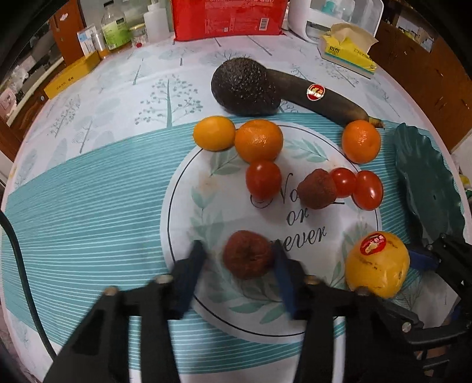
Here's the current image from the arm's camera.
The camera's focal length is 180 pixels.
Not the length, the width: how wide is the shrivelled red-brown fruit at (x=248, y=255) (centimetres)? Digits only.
3.2
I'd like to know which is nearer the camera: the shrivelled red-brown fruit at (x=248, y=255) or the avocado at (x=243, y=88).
shrivelled red-brown fruit
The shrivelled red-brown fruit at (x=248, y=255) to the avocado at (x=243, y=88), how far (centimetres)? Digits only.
13.7
